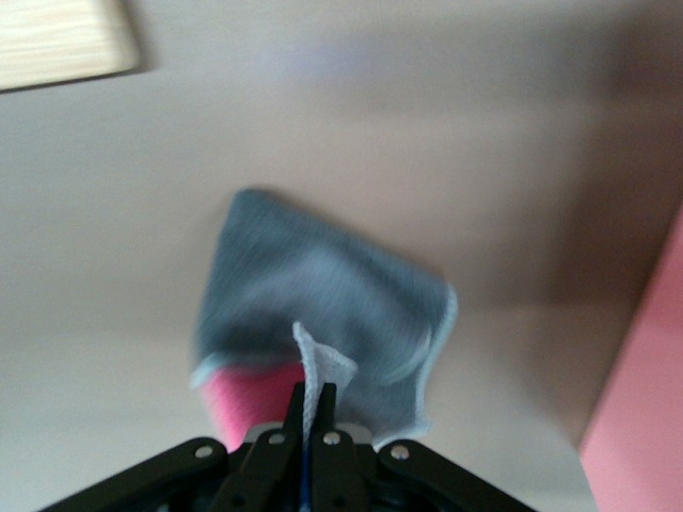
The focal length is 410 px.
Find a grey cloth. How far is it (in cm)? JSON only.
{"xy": [288, 267], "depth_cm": 21.9}
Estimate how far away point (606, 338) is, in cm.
24.4
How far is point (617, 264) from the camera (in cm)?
21.9
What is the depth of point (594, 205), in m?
0.204
